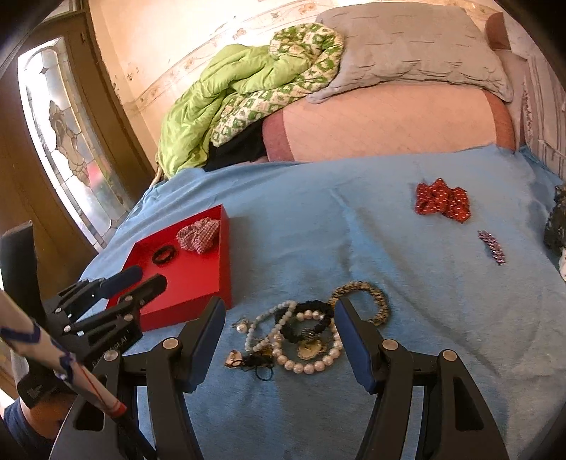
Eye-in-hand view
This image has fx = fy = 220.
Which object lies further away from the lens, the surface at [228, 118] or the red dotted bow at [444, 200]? The surface at [228, 118] sits farther back.
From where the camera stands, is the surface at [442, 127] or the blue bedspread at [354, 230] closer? That's the blue bedspread at [354, 230].
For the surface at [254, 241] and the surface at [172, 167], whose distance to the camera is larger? That's the surface at [172, 167].
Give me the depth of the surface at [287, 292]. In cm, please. About 25.4 centimetres.
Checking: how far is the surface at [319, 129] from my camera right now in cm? Around 53.3 centimetres.
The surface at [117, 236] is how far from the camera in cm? The camera is 59.7 centimetres from the surface at [117, 236].
